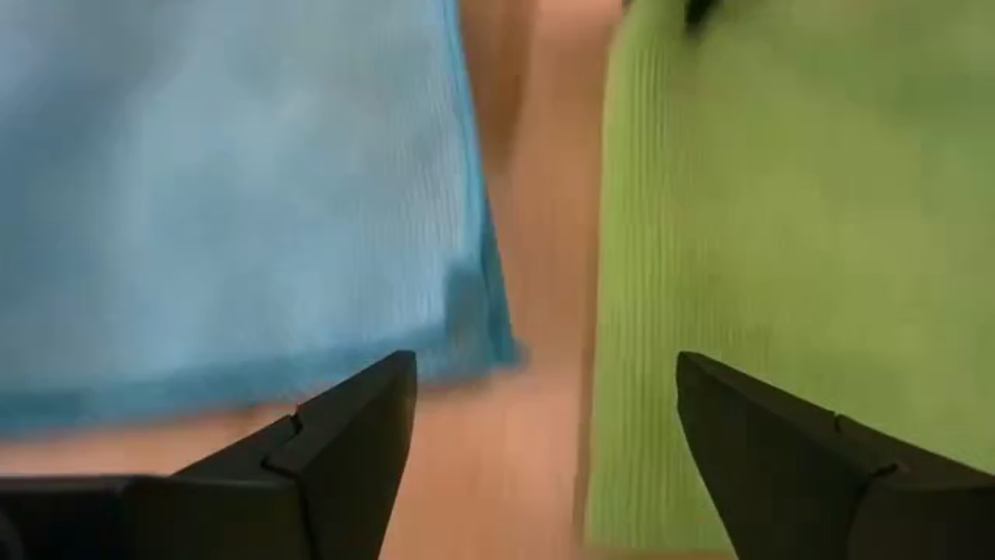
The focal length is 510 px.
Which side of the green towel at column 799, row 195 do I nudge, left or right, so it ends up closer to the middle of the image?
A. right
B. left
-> A
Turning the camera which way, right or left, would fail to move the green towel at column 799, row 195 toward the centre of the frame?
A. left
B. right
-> A
